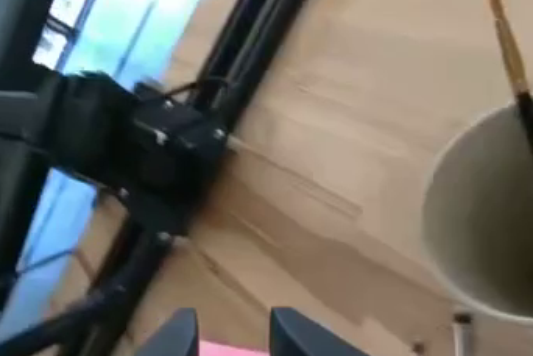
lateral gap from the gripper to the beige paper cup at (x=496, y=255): 11.5cm right
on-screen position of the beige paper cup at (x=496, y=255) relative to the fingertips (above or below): above
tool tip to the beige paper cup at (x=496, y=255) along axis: 9.7cm
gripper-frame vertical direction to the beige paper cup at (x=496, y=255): down
